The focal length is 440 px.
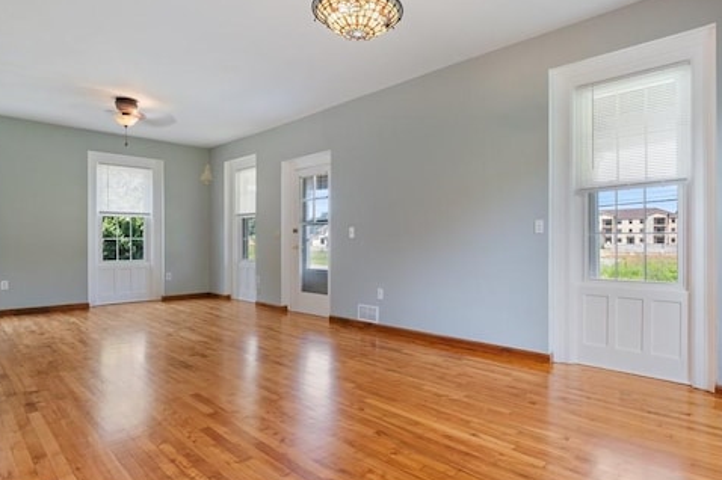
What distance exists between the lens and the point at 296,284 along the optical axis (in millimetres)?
6542

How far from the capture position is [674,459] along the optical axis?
6.48ft

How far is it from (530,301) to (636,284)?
80 cm

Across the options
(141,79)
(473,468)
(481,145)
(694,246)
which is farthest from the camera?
(141,79)

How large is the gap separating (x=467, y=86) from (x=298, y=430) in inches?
133

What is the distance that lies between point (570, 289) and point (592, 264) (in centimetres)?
27

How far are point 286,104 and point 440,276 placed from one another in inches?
120

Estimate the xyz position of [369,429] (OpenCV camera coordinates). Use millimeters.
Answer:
(50, 1026, 2395)

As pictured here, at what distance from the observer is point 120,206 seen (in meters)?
7.48

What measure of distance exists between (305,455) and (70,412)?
1.57 m

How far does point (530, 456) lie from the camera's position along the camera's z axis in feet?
6.68

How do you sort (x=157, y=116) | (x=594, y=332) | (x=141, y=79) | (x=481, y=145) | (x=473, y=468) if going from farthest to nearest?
(x=157, y=116) > (x=141, y=79) > (x=481, y=145) > (x=594, y=332) > (x=473, y=468)

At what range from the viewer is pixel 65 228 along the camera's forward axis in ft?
22.6

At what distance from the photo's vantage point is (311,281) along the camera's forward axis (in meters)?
6.30

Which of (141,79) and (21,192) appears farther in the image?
(21,192)

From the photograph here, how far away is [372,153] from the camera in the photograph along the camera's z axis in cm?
522

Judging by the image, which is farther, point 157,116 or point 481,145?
point 157,116

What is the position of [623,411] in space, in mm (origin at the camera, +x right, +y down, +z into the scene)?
(1580, 1032, 2568)

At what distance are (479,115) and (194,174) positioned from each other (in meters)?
5.83

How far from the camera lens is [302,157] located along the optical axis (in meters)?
6.31

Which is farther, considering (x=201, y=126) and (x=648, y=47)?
(x=201, y=126)

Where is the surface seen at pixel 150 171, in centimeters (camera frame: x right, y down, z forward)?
(-355, -117, 775)

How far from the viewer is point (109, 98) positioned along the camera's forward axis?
18.3 ft
